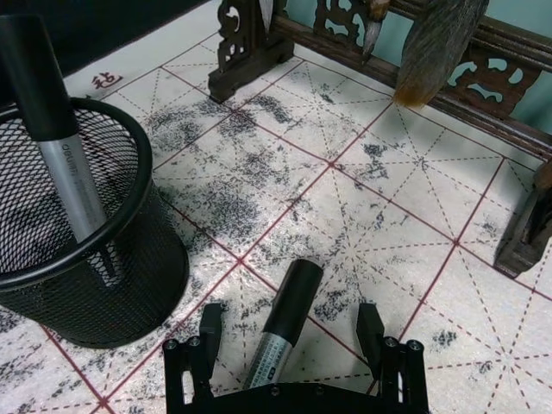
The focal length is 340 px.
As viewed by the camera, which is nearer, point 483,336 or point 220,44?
point 483,336

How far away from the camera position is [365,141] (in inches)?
10.46

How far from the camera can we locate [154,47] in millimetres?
336

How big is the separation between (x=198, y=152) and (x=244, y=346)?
14.5cm

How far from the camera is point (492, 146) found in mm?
266

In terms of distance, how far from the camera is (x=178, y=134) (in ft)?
0.88

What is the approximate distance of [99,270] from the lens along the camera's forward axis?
12.4 centimetres

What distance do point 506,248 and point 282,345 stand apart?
0.15 metres

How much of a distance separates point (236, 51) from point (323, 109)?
8.5 cm

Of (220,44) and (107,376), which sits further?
(220,44)

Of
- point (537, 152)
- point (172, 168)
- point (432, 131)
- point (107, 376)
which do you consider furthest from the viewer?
point (432, 131)

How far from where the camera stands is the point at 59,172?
0.470 feet

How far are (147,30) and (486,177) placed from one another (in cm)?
34.9

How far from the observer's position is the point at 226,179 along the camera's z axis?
24.3 cm

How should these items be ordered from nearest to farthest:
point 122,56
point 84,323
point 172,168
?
point 84,323 → point 172,168 → point 122,56

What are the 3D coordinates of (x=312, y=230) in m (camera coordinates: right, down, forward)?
(0.025, 0.015, 0.220)

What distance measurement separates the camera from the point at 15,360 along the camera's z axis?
174 mm

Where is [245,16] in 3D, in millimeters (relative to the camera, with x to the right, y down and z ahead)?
(-22, -145, 258)

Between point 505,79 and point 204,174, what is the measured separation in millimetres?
193

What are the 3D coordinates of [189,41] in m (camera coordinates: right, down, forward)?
(-0.086, -0.168, 0.342)

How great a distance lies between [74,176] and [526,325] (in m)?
0.24

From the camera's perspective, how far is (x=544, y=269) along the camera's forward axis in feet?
0.68
